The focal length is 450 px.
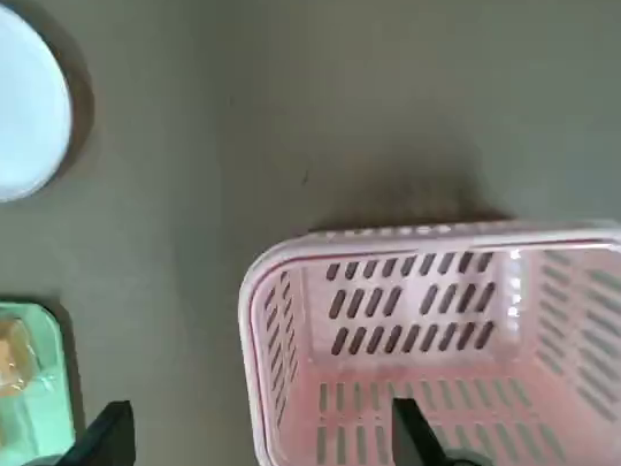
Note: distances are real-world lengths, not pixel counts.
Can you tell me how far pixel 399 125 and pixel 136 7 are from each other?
26.4 centimetres

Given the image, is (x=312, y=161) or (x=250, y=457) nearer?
(x=312, y=161)

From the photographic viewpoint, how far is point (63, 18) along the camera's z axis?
16.15 inches

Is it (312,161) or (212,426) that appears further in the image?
(212,426)

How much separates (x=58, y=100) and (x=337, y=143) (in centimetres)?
27.1

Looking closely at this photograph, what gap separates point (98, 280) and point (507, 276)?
421 millimetres

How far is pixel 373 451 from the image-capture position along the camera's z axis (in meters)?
0.362

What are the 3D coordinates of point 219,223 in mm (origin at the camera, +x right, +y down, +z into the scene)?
(-92, -9, 444)

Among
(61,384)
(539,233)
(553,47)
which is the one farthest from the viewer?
(61,384)

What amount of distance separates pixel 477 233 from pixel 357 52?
0.207 meters

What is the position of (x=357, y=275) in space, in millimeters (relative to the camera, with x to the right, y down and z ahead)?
(46, 43, 448)

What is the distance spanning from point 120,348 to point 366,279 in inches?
11.08

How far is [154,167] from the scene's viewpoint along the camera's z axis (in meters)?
0.435

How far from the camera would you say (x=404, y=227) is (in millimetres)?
433

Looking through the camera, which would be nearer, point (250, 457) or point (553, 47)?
point (553, 47)

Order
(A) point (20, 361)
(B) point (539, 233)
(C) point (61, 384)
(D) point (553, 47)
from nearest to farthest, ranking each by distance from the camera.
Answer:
(B) point (539, 233) < (D) point (553, 47) < (A) point (20, 361) < (C) point (61, 384)

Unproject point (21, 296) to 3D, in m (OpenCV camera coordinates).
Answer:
(-0.321, 0.070, 0.476)

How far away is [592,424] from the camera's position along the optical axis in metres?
0.347

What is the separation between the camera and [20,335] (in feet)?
1.512

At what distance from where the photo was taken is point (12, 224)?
458mm

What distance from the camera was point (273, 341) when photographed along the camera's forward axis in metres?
0.348

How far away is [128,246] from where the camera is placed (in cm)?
45.5

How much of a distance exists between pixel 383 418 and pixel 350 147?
0.249m
